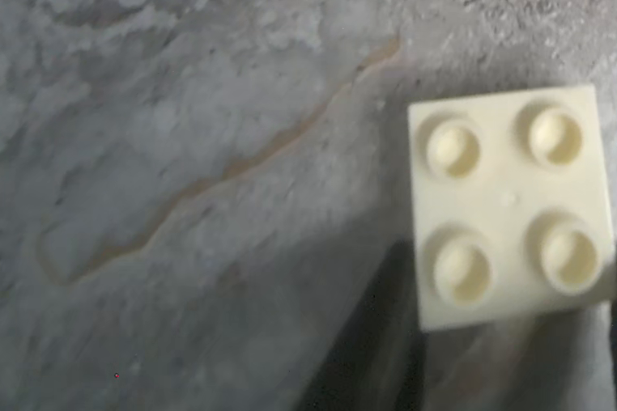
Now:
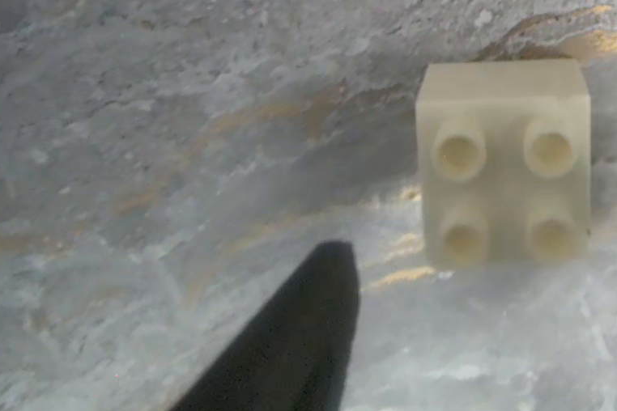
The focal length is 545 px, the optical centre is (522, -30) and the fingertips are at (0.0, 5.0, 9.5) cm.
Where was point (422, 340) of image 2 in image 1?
out of view
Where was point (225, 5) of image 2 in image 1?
[151, 373]
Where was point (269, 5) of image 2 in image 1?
[206, 356]
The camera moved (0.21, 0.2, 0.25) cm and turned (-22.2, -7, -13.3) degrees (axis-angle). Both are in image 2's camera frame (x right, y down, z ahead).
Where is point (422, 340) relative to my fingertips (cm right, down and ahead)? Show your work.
Same point in image 1: out of view, so can't triangulate
Estimated depth ≈ 12.8 cm
Right of the camera ≈ -2.4 cm
Down from the camera ≈ 8.2 cm
Offset = (right, down, depth) − fingertips = (-2.4, 8.2, 12.8) − (0.0, 5.0, 9.5) = (-2.4, 3.2, 3.3) cm
Between the fingers? no
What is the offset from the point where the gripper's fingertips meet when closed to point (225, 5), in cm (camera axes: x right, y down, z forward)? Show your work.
Same point in image 1: (151, 373)
Lens distortion: small, but non-square pixels can throw off triangulation
Estimated depth ≈ 11.1 cm
Right of the camera = (x − centre x) × depth ÷ focal length = (225 − 522) × 11.1 ÷ 545 = -6.0 cm
Down from the camera = (y − centre y) × depth ÷ focal length = (5 − (-30)) × 11.1 ÷ 545 = 0.7 cm
Offset = (right, down, depth) − fingertips = (-6.0, 0.7, 11.1) − (0.0, 5.0, 9.5) = (-6.0, -4.3, 1.6) cm
Between the fingers? no
